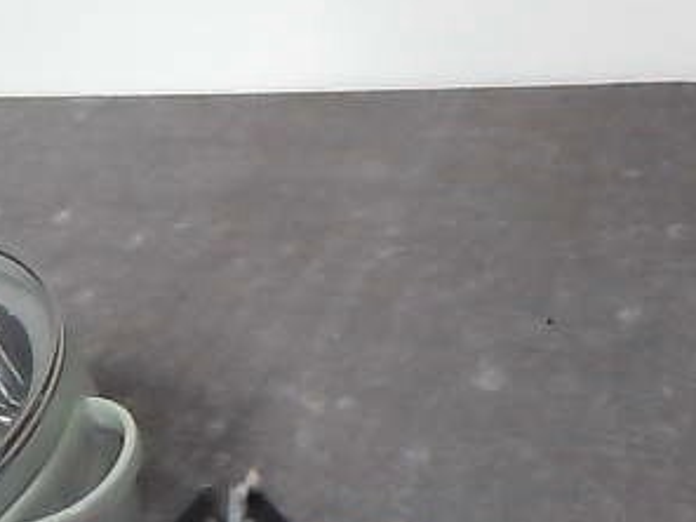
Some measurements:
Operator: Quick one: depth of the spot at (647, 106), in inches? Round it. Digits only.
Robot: 30
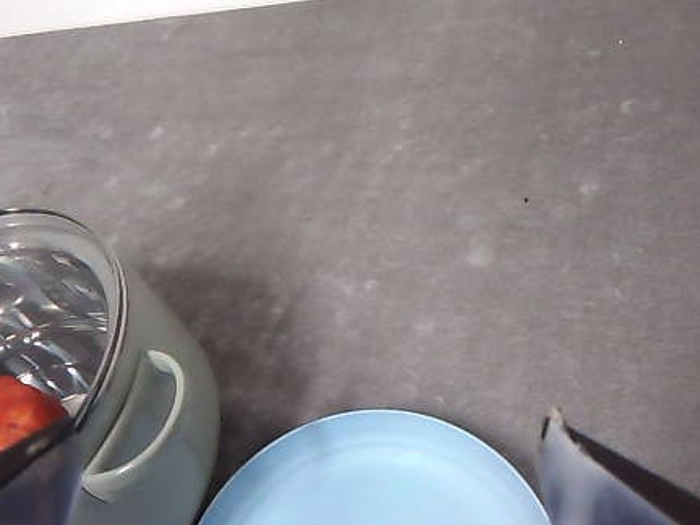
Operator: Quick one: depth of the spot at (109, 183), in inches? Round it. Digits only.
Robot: 26
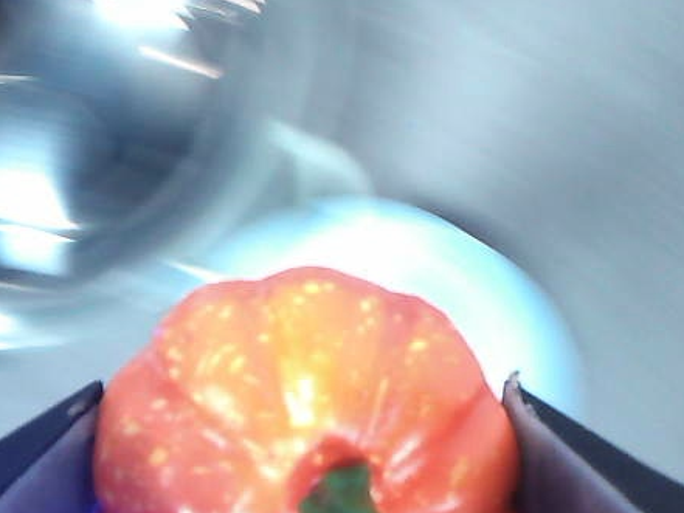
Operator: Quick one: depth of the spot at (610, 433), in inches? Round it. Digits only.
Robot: 16
